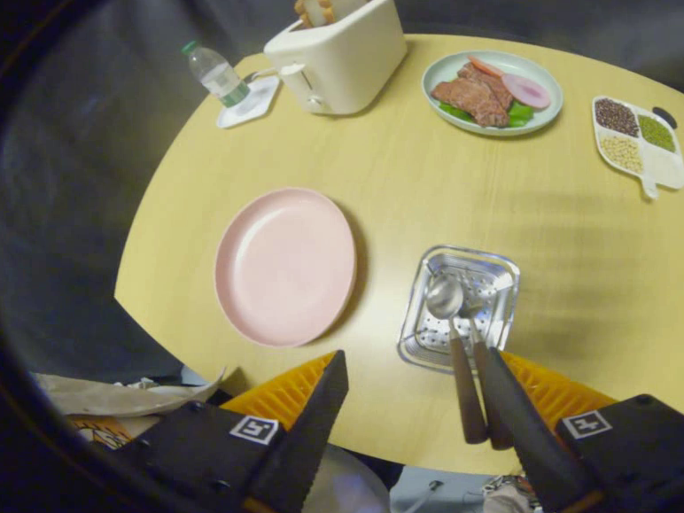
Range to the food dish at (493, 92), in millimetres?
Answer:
280 millimetres.
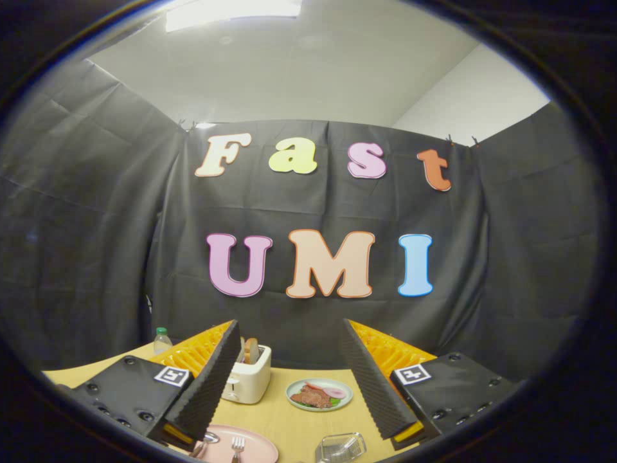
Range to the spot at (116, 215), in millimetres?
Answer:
676 millimetres.
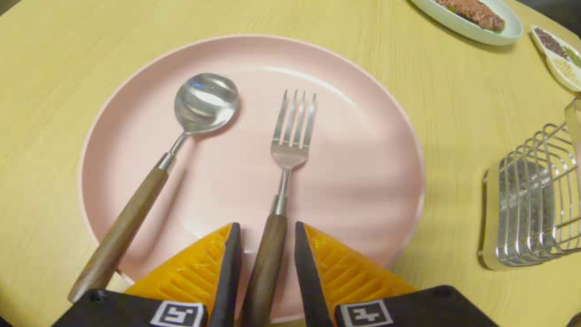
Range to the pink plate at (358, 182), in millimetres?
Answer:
185 millimetres.
